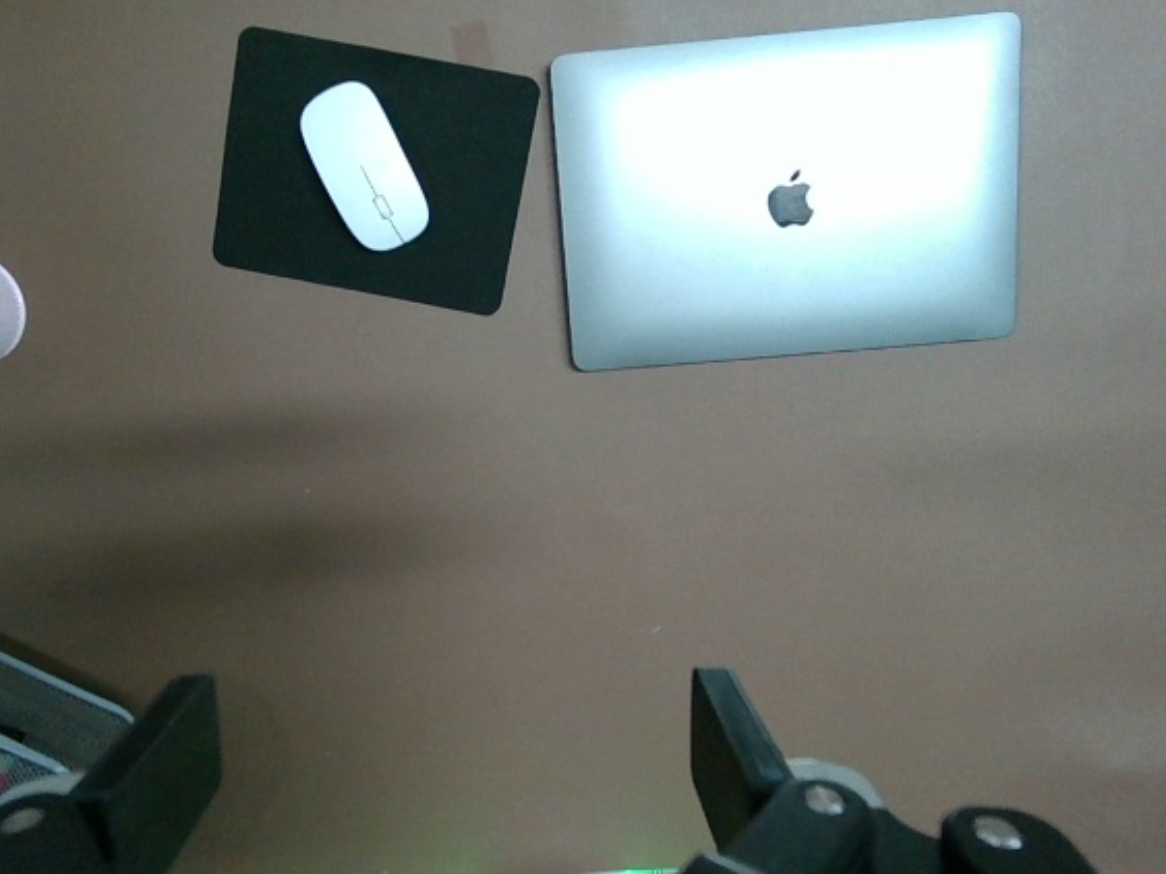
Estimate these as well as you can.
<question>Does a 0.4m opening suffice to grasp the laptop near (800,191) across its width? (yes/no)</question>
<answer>yes</answer>
